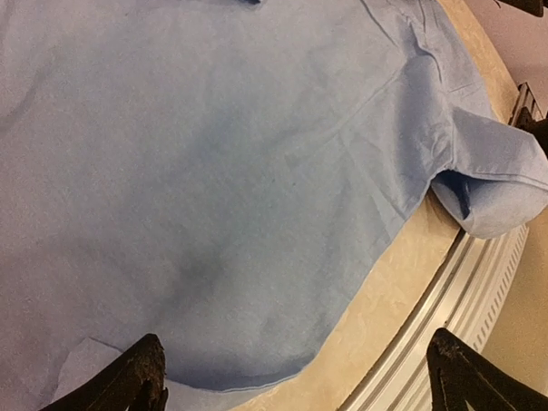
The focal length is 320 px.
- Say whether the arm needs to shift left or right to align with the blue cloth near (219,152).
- Left.
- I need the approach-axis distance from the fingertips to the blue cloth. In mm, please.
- 124 millimeters.
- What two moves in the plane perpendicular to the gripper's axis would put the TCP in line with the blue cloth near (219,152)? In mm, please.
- Left: 45 millimeters, then up: 24 millimeters.
